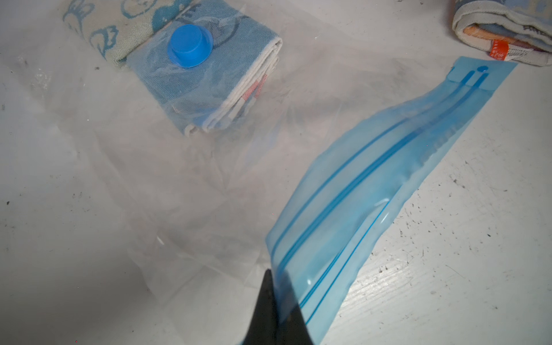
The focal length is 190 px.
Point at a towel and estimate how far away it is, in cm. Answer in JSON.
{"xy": [210, 94], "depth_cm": 22.2}
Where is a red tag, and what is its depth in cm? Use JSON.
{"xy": [499, 52], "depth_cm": 23.8}
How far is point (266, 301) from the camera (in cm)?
7.3
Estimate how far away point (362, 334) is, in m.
0.186
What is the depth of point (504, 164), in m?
0.217
